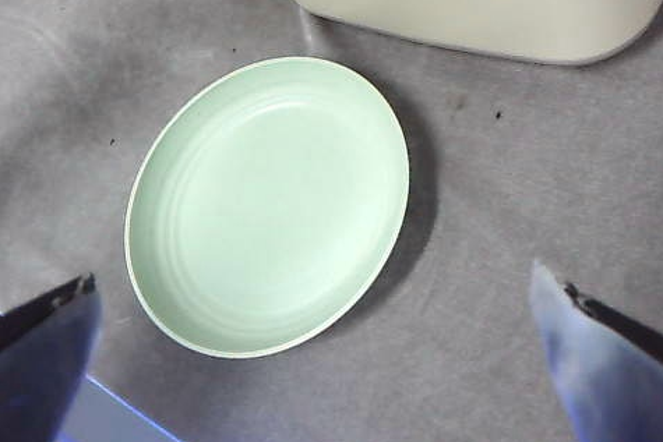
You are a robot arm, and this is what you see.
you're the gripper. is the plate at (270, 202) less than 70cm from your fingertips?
Yes

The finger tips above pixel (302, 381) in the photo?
Yes

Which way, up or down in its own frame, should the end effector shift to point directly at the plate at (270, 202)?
Down

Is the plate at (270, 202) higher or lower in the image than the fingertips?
Higher

